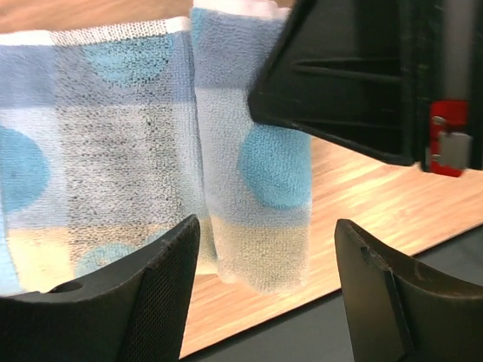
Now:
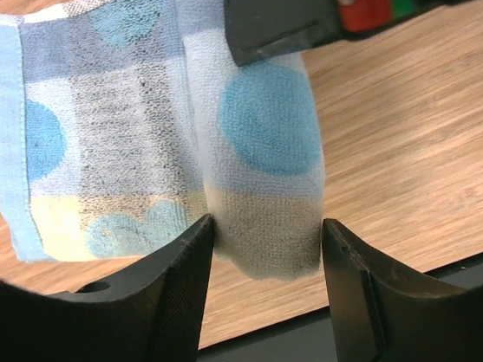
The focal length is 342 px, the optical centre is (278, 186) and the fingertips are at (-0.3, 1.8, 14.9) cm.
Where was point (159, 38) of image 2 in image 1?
[167, 83]
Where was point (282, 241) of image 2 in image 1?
[287, 262]
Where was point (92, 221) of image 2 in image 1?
[86, 251]
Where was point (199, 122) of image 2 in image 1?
[215, 166]
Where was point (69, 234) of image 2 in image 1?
[55, 266]
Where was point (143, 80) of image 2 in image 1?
[149, 120]
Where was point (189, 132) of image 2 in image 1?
[191, 168]
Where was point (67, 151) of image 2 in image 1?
[50, 182]
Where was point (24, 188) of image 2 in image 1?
[0, 221]
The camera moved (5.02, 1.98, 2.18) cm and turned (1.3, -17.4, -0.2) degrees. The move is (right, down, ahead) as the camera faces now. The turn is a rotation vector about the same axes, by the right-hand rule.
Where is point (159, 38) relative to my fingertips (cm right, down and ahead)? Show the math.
Same point in image 1: (167, 83)
Lens distortion: small
Corrected for the turn = (167, 83) rotated by (-1.3, 17.4, 0.2) degrees = (275, 96)
Parallax in x = 275 − 159 = 116 px
Pixels from centre = 275 − 278 = -3 px
Depth = (focal length × move right − pixels from centre × move ahead) / parallax = (342 × 5.02 − (-3) × 2.18) / 116 = (1716.84 − (-6.54)) / 116 = 1723.38 / 116 = 14.9 cm
Right of the camera = (x − centre x) × depth / focal length = (159 − 278) × 14.9 / 342 = -5.2 cm
Down from the camera = (y − centre y) × depth / focal length = (38 − 186) × 14.9 / 342 = -6.4 cm
From the fingertips = (right, down, depth) − fingertips = (-5.2, -6.4, 14.9) − (-0.3, 1.8, 14.9) = (-4.9, -8.2, 0.0) cm
Would the fingertips close on that exact spot? no
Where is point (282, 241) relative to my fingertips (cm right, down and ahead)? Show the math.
Same point in image 1: (287, 262)
Lens distortion: small
Corrected for the turn = (287, 262) rotated by (-1.3, 17.4, 0.2) degrees = (395, 275)
Parallax in x = 395 − 282 = 113 px
Pixels from centre = 395 − 278 = 117 px
Depth = (focal length × move right − pixels from centre × move ahead) / parallax = (342 × 5.02 − 117 × 2.18) / 113 = (1716.84 − 255.06) / 113 = 1461.78 / 113 = 12.9 cm
Right of the camera = (x − centre x) × depth / focal length = (282 − 278) × 12.9 / 342 = 0.2 cm
Down from the camera = (y − centre y) × depth / focal length = (241 − 186) × 12.9 / 342 = 2.1 cm
From the fingertips = (right, down, depth) − fingertips = (0.2, 2.1, 12.9) − (-0.3, 1.8, 14.9) = (0.5, 0.3, -2.0) cm
Would the fingertips close on that exact spot? maybe
